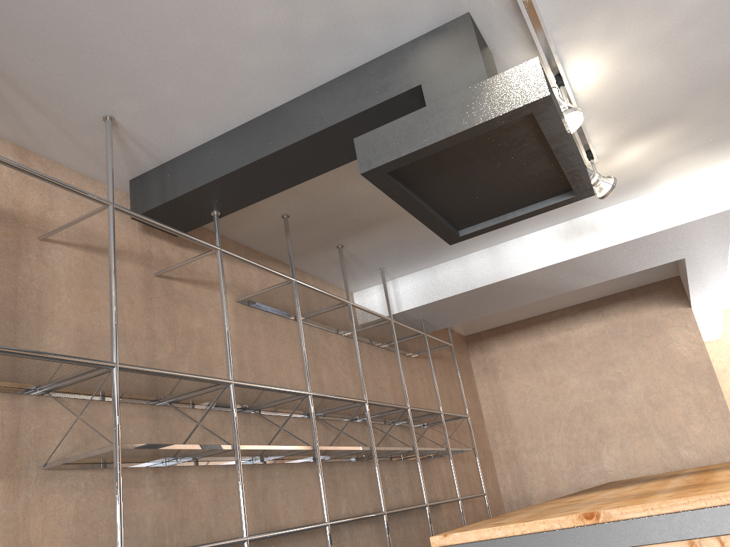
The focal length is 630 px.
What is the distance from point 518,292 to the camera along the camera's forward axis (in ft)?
14.4

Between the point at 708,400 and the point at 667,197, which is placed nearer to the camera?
the point at 667,197

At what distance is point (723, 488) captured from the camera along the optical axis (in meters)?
1.34

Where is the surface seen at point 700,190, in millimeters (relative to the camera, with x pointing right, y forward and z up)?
(1937, 3651, 472)

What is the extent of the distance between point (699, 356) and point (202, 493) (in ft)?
15.6

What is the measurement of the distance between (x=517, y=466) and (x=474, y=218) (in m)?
4.49

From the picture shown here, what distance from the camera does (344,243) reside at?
3.72 metres

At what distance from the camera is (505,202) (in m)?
2.27

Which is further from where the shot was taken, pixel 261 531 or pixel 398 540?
pixel 398 540

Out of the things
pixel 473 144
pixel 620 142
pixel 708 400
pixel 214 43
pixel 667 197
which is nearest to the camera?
pixel 473 144

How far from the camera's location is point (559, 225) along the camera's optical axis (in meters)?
3.99

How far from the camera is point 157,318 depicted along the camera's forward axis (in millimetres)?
2734

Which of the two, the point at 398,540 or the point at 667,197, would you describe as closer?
the point at 667,197

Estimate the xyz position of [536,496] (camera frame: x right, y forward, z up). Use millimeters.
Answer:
(1631, 6016, -2139)

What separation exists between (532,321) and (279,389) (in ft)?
14.0

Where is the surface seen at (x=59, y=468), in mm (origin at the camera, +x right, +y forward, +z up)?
(-1012, 2095, -650)

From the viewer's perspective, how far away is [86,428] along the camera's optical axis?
7.38 ft

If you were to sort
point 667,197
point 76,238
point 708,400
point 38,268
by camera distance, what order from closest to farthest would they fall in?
1. point 38,268
2. point 76,238
3. point 667,197
4. point 708,400

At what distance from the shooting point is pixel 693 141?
3.25m

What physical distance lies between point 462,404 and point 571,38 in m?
4.22

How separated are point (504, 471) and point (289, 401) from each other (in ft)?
12.8

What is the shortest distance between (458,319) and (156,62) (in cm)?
323

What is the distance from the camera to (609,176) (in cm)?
311
